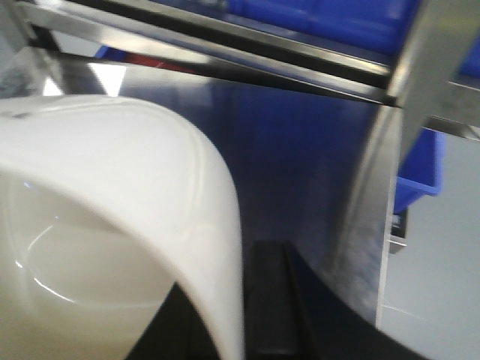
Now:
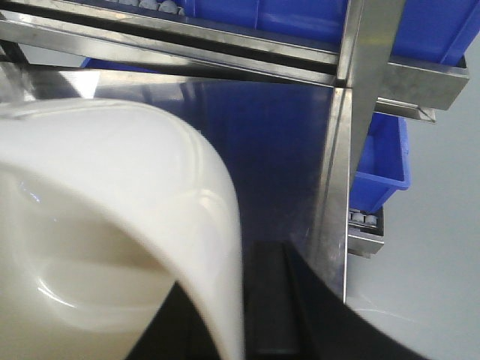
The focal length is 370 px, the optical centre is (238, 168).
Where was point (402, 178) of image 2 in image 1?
[432, 183]
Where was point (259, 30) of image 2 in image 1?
[309, 34]
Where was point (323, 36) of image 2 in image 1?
[378, 46]
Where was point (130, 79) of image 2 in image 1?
[165, 78]
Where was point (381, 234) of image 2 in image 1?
[403, 235]
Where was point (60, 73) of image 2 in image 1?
[89, 65]
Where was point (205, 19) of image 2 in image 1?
[249, 18]
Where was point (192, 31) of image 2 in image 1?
[234, 31]
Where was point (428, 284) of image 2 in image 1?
[445, 287]
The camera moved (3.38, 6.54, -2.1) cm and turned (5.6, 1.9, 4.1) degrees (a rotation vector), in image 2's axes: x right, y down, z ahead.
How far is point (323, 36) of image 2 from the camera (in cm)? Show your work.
Same point in image 1: (378, 46)
Lens distortion: small
With the camera's turn undone = (378, 46) rotated by (-5.6, -1.9, -4.1) degrees = (353, 77)
Shift in y = 77 - 36 = 41 px
Pixels from centre = 77 - 168 = -91 px
Depth = (focal length · move down - pixels from centre · move ahead) / shift = (370 · 6.54 - (-91) · (-2.1)) / 41 = (2419.8 - 191.1) / 41 = 2228.7 / 41 = 54.4 cm
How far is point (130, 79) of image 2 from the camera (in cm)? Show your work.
Same point in image 1: (165, 78)
Lens distortion: small
With the camera's turn undone = (165, 78) rotated by (-5.6, -1.9, -4.1) degrees = (149, 121)
Shift in y = 121 - 79 = 42 px
Pixels from centre = 121 - 168 = -47 px
Depth = (focal length · move down - pixels from centre · move ahead) / shift = (370 · 6.54 - (-47) · (-2.1)) / 42 = (2419.8 - 98.7) / 42 = 2321.1 / 42 = 55.3 cm
